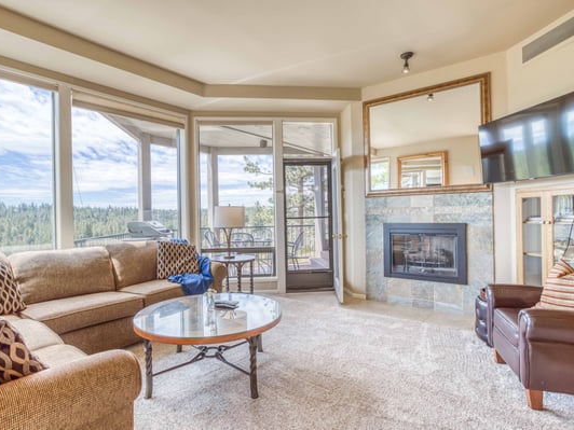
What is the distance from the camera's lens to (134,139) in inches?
157

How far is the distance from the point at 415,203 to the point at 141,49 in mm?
3474

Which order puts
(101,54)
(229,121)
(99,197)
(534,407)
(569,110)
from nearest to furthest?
(534,407) → (569,110) → (101,54) → (99,197) → (229,121)

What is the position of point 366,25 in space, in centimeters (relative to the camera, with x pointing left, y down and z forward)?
(-69, -167, 286)

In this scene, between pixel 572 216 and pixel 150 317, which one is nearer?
pixel 150 317

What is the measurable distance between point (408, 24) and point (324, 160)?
221cm

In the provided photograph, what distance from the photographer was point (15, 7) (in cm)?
243

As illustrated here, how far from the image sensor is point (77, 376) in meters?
1.15

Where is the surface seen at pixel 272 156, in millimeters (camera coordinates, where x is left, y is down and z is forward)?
(218, -848, 4695)

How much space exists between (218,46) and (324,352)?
9.82 feet

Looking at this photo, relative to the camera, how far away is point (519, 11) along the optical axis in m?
2.73

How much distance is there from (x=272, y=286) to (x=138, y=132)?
2.75 metres

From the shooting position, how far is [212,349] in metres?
2.76

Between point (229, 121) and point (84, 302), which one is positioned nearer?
point (84, 302)

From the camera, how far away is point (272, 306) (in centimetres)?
247

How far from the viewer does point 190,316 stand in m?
2.24

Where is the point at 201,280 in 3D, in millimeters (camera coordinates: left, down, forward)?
(904, 692, 3353)

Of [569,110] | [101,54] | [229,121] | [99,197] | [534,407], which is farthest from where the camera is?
[229,121]

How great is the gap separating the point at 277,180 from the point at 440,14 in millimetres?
2633

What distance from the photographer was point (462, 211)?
3725mm

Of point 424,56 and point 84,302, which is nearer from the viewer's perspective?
point 84,302

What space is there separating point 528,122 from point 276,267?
3.27m

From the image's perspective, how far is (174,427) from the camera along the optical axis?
1.75 meters
